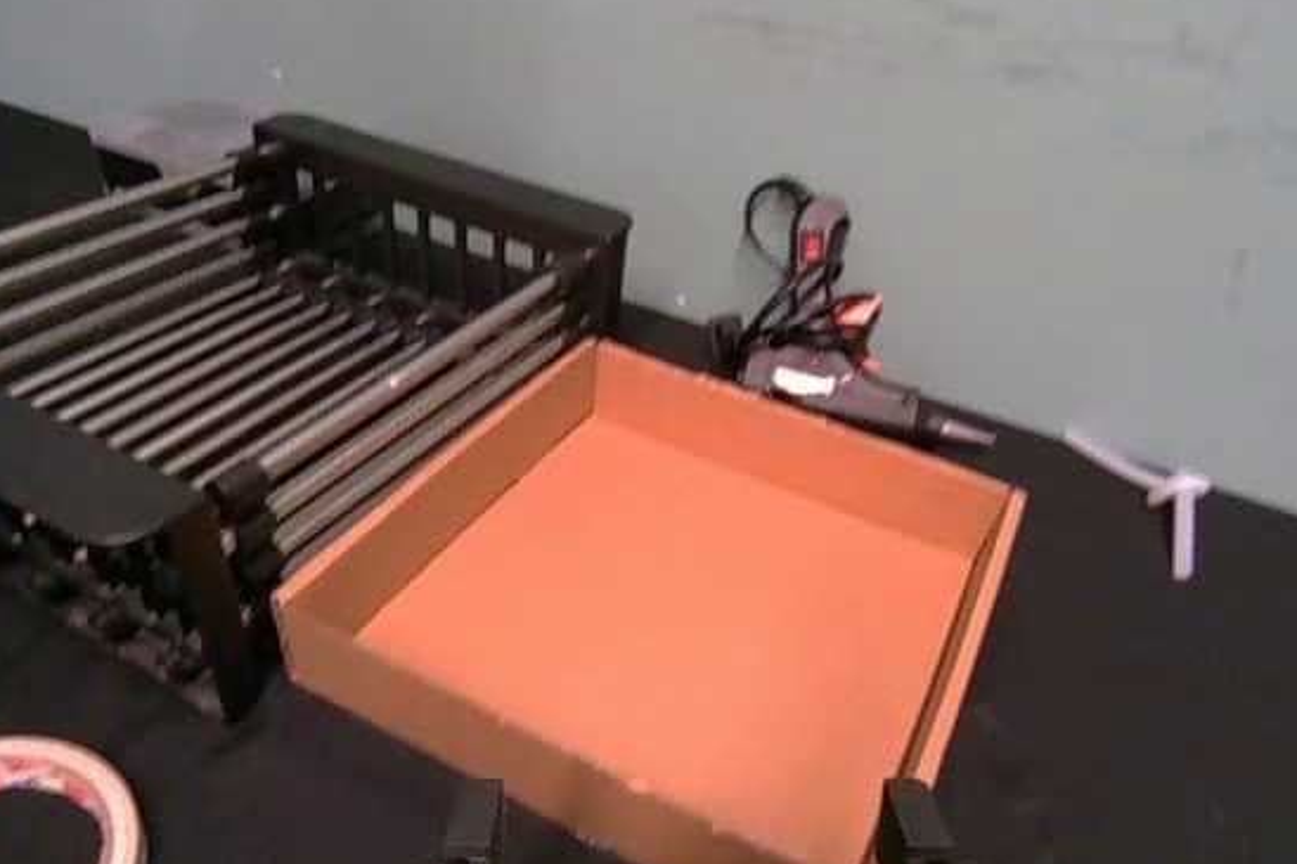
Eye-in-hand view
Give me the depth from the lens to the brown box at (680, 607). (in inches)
14.0 inches.
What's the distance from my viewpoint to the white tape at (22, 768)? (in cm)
27.1 centimetres.
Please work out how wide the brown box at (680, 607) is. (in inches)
7.9 inches.
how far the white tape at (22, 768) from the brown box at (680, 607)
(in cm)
21.6 centimetres.
